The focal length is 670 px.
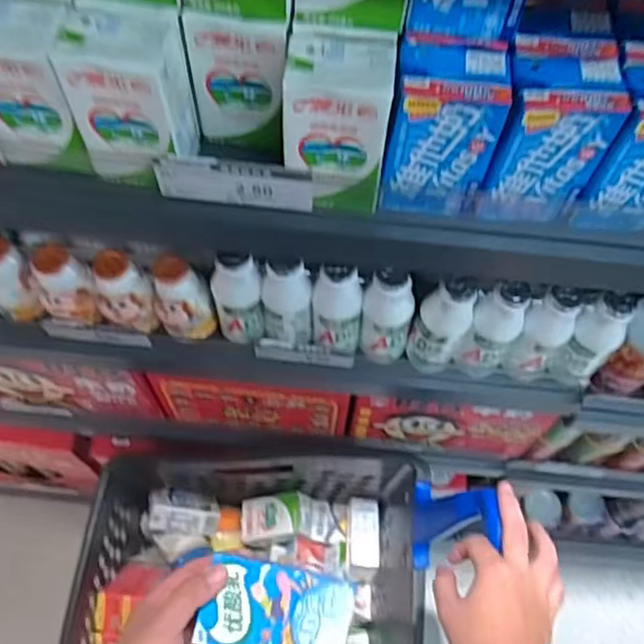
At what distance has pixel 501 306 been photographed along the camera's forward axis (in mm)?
594

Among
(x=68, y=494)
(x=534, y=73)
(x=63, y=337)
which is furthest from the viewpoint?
(x=68, y=494)

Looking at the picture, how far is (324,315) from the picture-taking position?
0.648 metres

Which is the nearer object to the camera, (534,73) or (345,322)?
(534,73)

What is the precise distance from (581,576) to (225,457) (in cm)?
77.8

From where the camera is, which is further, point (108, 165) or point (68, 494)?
point (68, 494)

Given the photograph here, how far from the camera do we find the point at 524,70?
0.385 metres

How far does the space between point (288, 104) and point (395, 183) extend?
0.093m

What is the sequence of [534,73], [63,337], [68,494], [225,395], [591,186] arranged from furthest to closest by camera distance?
[68,494] > [225,395] > [63,337] > [591,186] > [534,73]

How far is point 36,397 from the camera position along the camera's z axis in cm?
92.5

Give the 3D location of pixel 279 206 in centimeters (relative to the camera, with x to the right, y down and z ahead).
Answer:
(-2.9, -7.9, 46.4)

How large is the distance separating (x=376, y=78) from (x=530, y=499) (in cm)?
97.1

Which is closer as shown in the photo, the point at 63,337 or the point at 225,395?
the point at 63,337

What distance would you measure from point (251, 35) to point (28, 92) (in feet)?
0.467

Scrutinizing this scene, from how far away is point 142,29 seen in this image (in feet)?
1.300

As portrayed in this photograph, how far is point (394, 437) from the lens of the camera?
916mm

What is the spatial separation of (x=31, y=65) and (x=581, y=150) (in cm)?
33.1

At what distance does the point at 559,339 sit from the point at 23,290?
52.1 centimetres

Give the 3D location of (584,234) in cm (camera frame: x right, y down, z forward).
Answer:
(18.9, -6.2, 47.7)

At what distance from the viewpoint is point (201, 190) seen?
460 mm

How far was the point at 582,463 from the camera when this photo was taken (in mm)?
952

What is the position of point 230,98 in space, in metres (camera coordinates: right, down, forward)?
(-0.061, -0.149, 0.453)

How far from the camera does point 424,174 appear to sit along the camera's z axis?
43.7 centimetres
